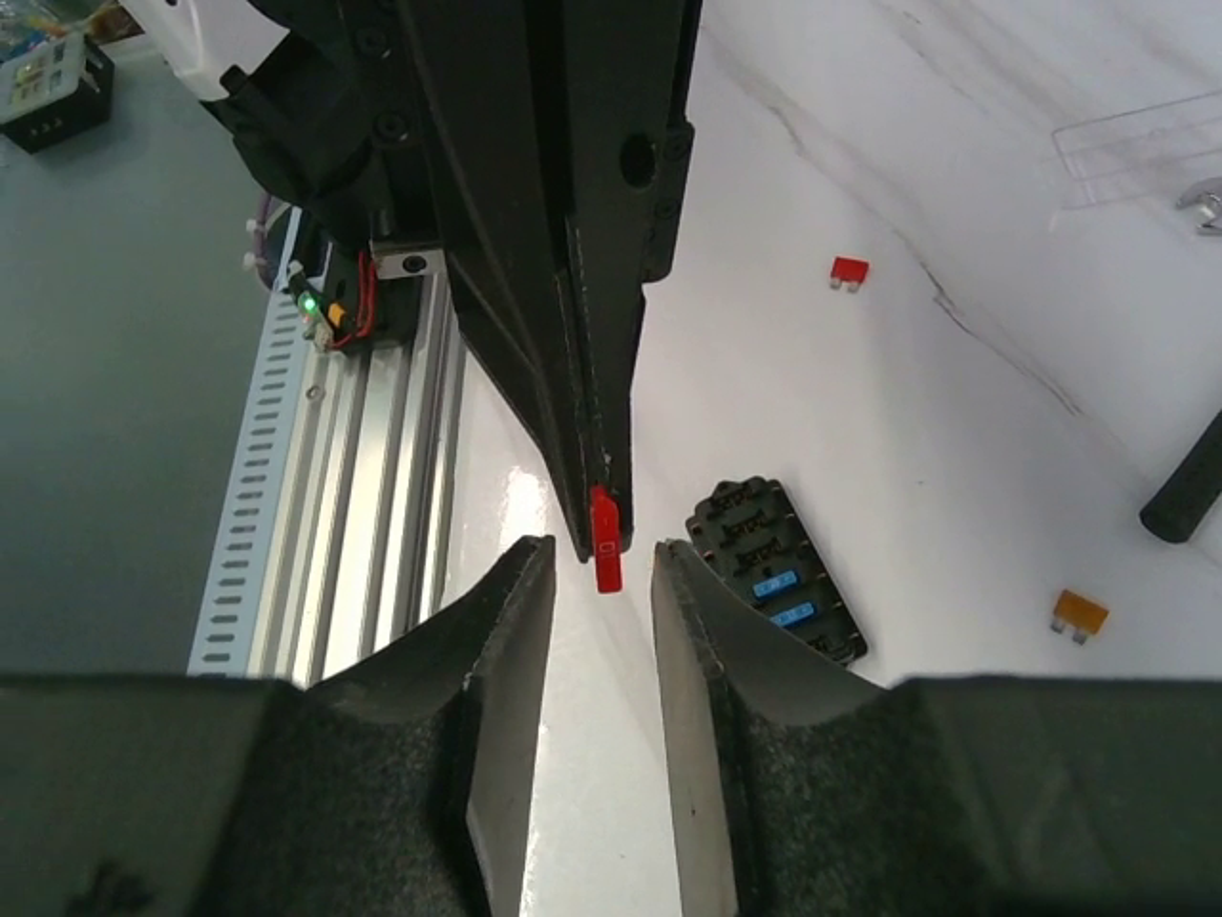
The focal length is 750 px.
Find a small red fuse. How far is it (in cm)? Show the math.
Location: (604, 514)
Edges: (603, 485), (611, 590)
Size in the image = √((611 - 603)² + (590 - 485)²) = 105 px
Real size ≈ 2.3 cm
Distance from the camera = focal length × real size / size in the image = 750 × 2.3 / 105 = 16.4 cm
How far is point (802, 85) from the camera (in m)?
0.482
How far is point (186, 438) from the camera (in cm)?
50.4
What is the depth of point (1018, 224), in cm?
40.3
